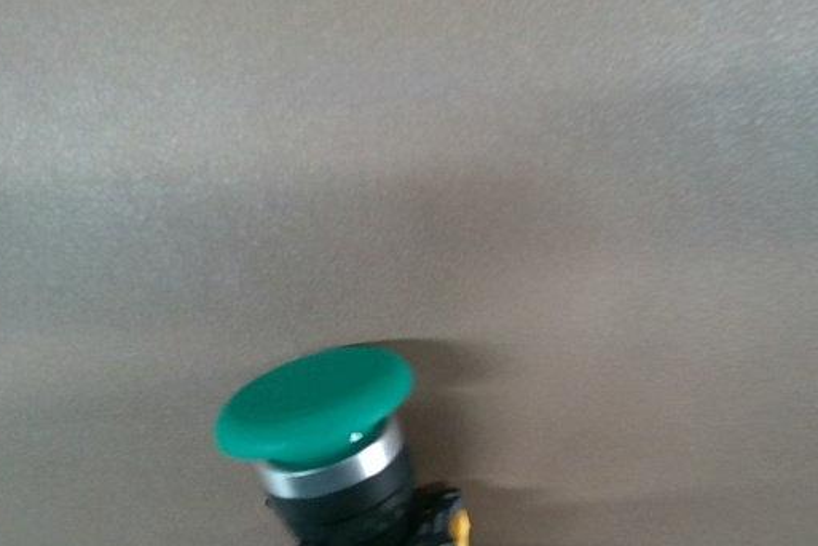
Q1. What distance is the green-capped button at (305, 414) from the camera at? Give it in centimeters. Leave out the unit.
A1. 11.3

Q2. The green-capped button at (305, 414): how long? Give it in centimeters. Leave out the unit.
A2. 3.8

